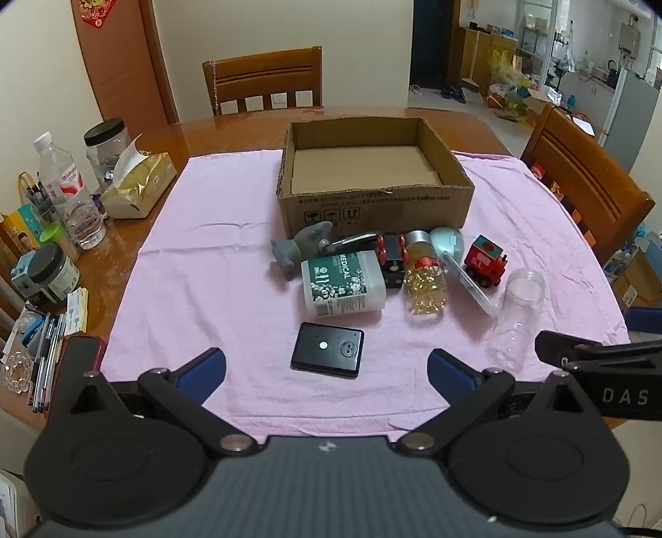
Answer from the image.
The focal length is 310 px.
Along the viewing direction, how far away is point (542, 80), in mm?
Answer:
Close to 2611 millimeters.
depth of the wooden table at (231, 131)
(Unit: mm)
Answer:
It's 660 millimeters away.
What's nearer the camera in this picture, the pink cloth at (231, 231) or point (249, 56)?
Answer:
Pretty sure it's the pink cloth at (231, 231).
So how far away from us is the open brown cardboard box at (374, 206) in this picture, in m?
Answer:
It's 0.373 meters away.
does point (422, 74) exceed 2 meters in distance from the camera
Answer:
yes
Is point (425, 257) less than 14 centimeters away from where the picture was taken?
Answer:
no
